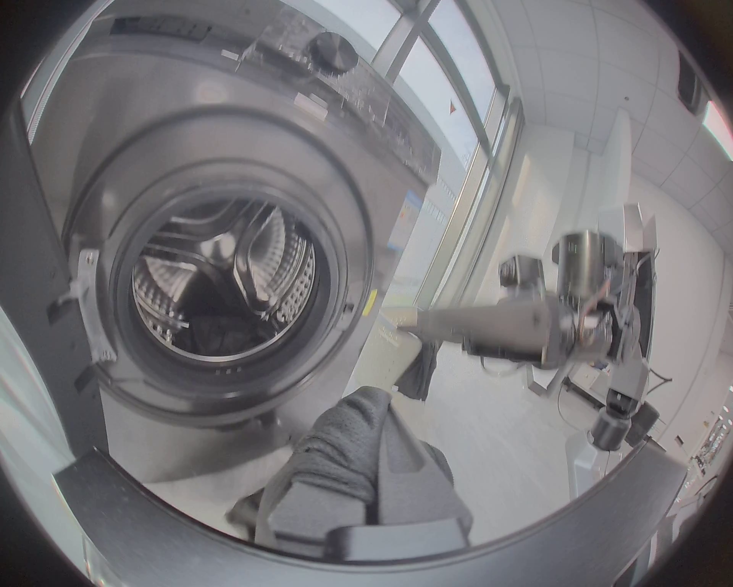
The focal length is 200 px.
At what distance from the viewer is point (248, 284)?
1.660ft

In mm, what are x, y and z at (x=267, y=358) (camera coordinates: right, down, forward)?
(-197, 130, 358)

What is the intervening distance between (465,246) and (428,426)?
71.93 inches

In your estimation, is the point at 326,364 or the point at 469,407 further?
the point at 469,407

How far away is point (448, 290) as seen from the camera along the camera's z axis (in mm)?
2077

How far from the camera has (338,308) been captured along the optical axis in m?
0.37

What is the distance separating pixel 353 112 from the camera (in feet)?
0.63

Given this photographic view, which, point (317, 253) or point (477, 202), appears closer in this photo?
point (317, 253)

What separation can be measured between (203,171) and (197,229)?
309 millimetres

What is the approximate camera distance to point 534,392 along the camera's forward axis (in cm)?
128.6

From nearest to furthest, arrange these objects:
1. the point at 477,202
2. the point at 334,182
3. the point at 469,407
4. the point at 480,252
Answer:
the point at 334,182 → the point at 469,407 → the point at 477,202 → the point at 480,252

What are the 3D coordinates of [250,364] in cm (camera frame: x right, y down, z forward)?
(-22.6, 13.9, 34.0)

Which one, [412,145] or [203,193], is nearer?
[203,193]

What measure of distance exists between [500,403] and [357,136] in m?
1.52

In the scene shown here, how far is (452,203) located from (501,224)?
73.9 cm

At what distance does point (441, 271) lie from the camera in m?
1.98

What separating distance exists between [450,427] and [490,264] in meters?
1.98

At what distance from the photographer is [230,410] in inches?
11.10

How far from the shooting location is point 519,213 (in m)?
1.87

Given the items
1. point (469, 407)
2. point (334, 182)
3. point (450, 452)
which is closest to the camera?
point (334, 182)

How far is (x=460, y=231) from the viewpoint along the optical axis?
1840mm

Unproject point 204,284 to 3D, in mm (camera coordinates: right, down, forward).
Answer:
(-409, -23, 416)

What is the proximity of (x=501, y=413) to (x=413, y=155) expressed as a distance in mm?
1378
